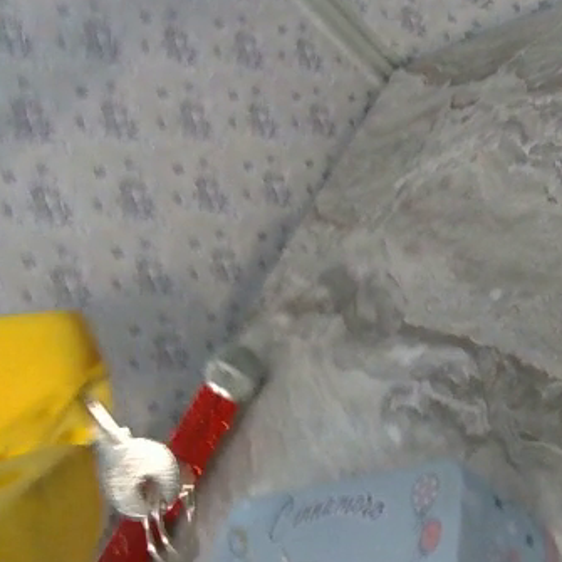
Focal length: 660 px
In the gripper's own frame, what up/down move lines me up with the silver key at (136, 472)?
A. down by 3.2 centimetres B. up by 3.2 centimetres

A

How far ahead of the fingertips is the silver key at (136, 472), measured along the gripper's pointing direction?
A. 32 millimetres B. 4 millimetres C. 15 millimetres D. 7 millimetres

A

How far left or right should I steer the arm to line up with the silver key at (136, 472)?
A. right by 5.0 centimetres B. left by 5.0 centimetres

B

